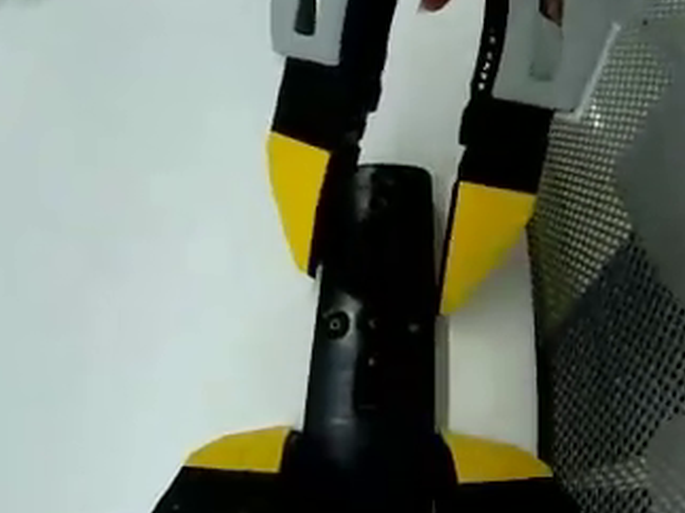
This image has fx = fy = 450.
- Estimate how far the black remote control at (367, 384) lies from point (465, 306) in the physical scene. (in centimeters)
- 5.5 centimeters
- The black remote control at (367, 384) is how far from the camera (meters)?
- 0.123 meters
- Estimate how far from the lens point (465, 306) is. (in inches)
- 6.3 inches
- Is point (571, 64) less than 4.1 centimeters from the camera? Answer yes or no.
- no
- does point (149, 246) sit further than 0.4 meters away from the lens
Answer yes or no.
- no
